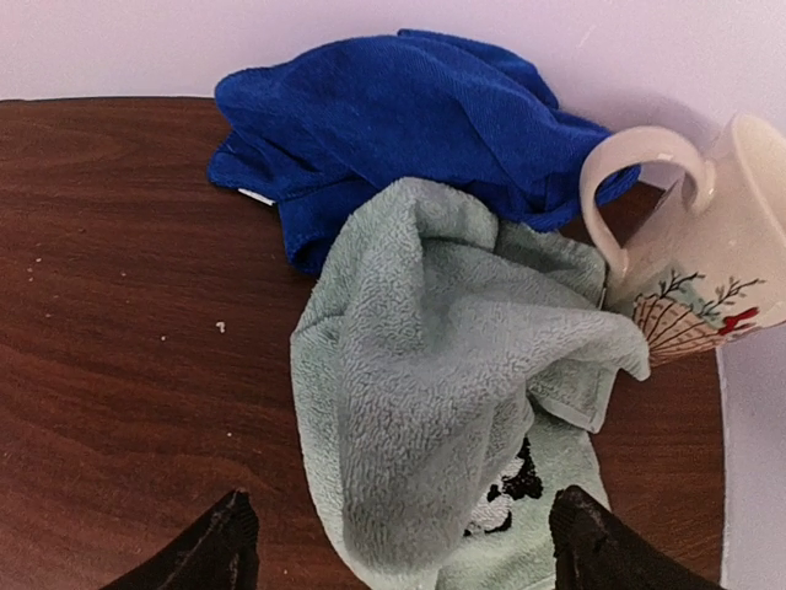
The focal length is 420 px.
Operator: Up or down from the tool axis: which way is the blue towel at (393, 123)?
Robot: up
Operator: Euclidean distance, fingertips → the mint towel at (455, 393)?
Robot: 0.041 m
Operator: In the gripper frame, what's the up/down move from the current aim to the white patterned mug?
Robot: 0.044 m up
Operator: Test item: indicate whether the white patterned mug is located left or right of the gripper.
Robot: right
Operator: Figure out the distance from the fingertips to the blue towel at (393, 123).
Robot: 0.167 m
